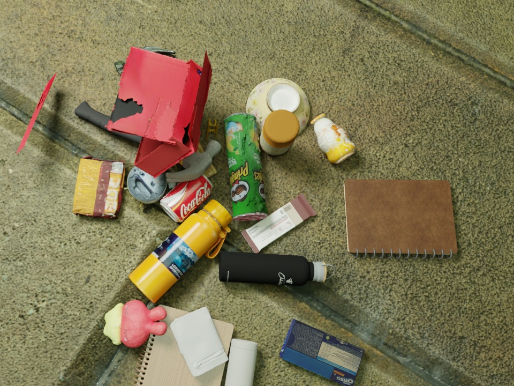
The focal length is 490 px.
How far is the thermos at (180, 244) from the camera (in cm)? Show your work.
Opposite edges: (142, 293), (228, 211)
Actual size across the view ~ 24.0 cm
Apparent size = sqrt((228 - 142)**2 + (293 - 211)**2) = 119 px
Depth = focal length * actual size / apparent size = 490 * 24.0 / 119 = 98.8 cm
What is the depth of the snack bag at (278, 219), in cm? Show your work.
Opposite edges: (247, 243), (309, 203)
Actual size across the view ~ 15.4 cm
Apparent size = sqrt((309 - 247)**2 + (243 - 203)**2) = 74 px
Depth = focal length * actual size / apparent size = 490 * 15.4 / 74 = 102.0 cm
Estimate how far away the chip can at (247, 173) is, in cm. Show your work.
Opposite edges: (240, 112), (249, 220)
Actual size across the view ~ 22.8 cm
Apparent size = sqrt((249 - 240)**2 + (220 - 112)**2) = 108 px
Depth = focal length * actual size / apparent size = 490 * 22.8 / 108 = 103.4 cm
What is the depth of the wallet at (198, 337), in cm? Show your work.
Opposite edges: (187, 313), (210, 370)
Actual size across the view ~ 11.9 cm
Apparent size = sqrt((210 - 187)**2 + (370 - 313)**2) = 61 px
Depth = focal length * actual size / apparent size = 490 * 11.9 / 61 = 95.6 cm
